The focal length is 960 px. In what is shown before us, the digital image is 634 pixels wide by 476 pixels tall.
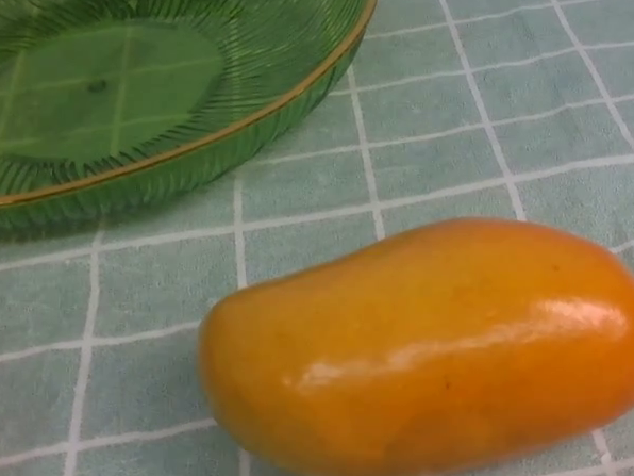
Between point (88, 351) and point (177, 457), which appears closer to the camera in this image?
point (177, 457)

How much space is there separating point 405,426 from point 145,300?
0.410 ft

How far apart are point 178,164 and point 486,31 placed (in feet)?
0.53

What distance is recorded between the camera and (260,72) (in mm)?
416

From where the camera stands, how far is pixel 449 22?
1.396 feet

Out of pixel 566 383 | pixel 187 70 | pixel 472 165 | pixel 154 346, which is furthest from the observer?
pixel 187 70

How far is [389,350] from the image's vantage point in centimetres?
22.5

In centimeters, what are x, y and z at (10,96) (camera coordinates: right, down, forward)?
(-13.0, -6.1, 43.7)

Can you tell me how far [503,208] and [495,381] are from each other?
0.11m

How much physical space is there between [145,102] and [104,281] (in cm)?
10.7

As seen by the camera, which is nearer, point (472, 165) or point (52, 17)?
point (472, 165)

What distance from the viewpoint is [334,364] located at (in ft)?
0.74

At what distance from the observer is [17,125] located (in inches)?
16.43

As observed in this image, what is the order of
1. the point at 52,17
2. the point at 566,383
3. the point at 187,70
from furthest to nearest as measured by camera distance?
the point at 52,17, the point at 187,70, the point at 566,383

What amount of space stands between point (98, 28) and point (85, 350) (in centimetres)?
21.2

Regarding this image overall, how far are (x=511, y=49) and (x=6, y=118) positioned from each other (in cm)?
21.2

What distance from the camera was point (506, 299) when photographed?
8.93 inches

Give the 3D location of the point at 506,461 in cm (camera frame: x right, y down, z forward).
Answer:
(5.0, 5.9, 24.9)

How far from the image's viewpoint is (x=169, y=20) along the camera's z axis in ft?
1.53

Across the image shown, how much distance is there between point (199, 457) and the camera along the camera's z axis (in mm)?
270

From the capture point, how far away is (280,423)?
0.759 ft

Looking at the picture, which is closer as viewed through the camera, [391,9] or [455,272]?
[455,272]

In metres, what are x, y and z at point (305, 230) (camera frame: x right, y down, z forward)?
(-0.004, -0.003, 0.335)
